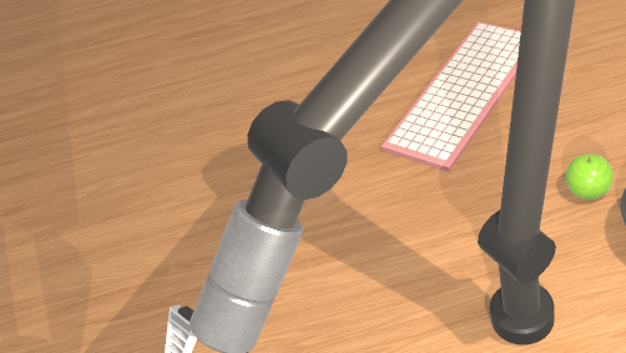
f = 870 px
The image puts the spot at pixel [469, 104] at a depth of 4.9 ft.
In the real scene, the keyboard near [458, 99] and the spot at pixel [544, 187] are separated by 1.7 ft, point to point.
For the spot at pixel [544, 187] versus the keyboard near [458, 99], the deeper object is the keyboard near [458, 99].
The segment joining the spot at pixel [463, 151] and the spot at pixel [468, 117] has a length of 0.2 ft.
Relative to the camera, the spot at pixel [463, 151] sits at a depth of 4.7 ft.
The distance from the camera to the spot at pixel [587, 20] is 5.2 ft.
Of the spot at pixel [468, 117] and the spot at pixel [346, 69], the more distant from the viewpoint is the spot at pixel [468, 117].
